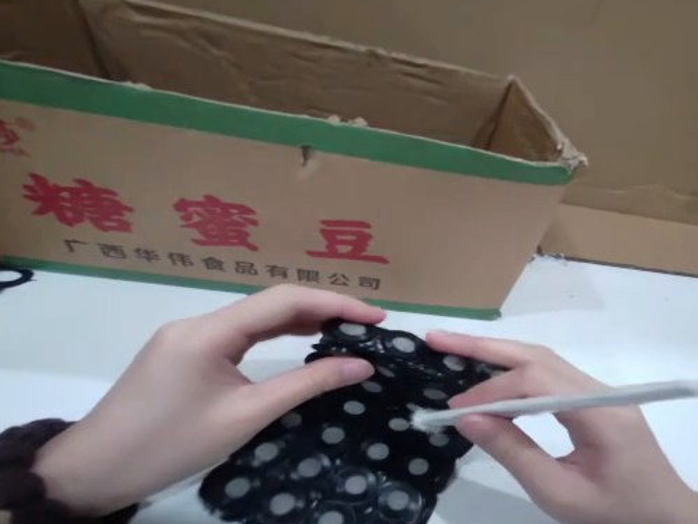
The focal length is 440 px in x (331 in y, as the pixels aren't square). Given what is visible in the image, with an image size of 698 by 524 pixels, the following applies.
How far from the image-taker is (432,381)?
0.582 ft

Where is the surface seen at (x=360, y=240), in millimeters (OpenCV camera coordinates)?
(9, -17, 290)

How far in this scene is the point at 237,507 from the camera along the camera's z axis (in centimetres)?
19.4

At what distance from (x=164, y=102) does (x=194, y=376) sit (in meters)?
0.180

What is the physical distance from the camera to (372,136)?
0.798 ft

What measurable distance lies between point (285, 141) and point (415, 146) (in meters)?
0.066

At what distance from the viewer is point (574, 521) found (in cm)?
12.6

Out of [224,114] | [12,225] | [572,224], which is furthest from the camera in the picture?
[572,224]

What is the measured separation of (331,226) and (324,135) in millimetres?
68

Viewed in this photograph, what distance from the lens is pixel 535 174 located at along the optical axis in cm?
23.8

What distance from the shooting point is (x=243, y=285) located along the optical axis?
33.9 centimetres

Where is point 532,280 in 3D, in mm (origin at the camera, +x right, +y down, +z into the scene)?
(173, 22, 398)

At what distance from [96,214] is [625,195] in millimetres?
570

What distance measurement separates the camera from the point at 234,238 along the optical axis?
311 mm

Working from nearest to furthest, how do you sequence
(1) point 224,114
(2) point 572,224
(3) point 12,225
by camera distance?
(1) point 224,114 < (3) point 12,225 < (2) point 572,224

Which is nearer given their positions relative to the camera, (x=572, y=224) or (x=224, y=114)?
(x=224, y=114)

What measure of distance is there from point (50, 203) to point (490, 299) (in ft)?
0.942

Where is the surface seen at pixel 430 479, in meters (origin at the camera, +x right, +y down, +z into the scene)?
(0.038, 0.143, 0.197)

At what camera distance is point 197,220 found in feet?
0.999

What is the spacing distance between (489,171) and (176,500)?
25.9 cm

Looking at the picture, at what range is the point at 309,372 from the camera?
0.582 feet
